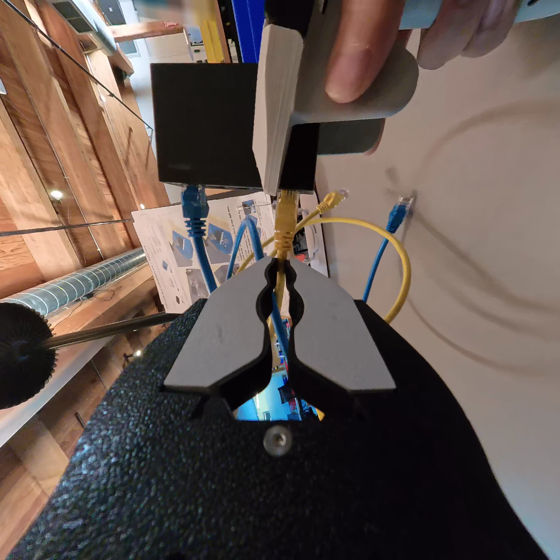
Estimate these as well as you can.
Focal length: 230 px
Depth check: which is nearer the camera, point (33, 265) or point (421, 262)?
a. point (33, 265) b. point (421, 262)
b.
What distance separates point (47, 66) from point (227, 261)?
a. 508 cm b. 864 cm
a.
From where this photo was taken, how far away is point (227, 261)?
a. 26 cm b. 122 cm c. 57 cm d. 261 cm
c.
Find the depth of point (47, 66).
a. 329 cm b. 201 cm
a.
